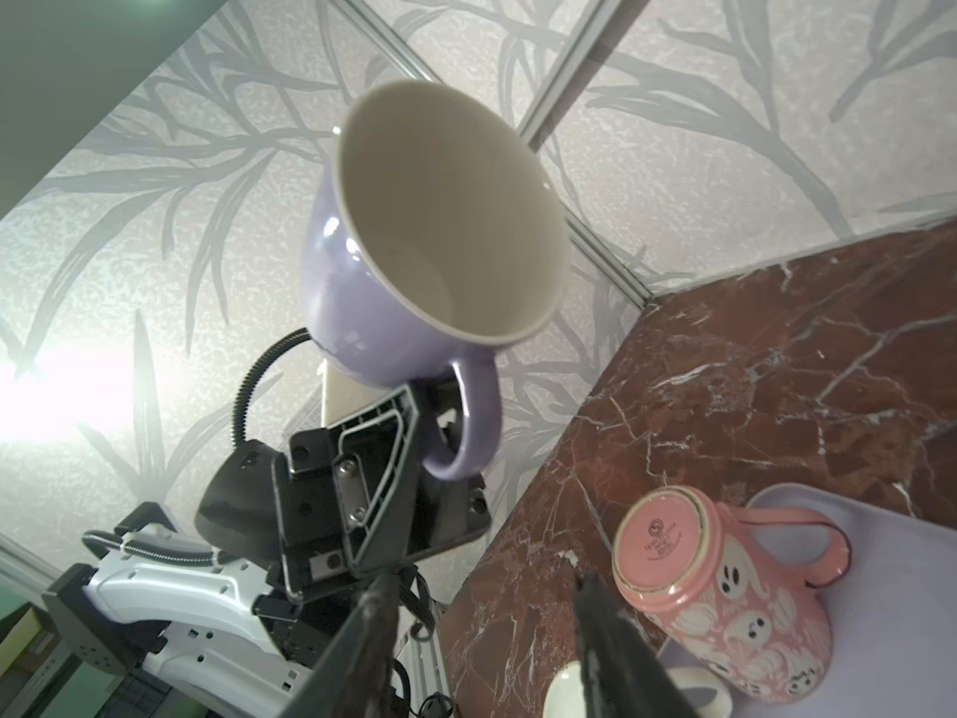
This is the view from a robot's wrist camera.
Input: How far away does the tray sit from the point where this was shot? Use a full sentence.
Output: The range from the camera to the tray is 229 mm.
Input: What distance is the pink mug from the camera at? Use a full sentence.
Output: From the look of it, the pink mug is 239 mm from the camera.
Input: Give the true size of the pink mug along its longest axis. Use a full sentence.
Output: Based on the photo, the length of the pink mug is estimated at 143 mm.
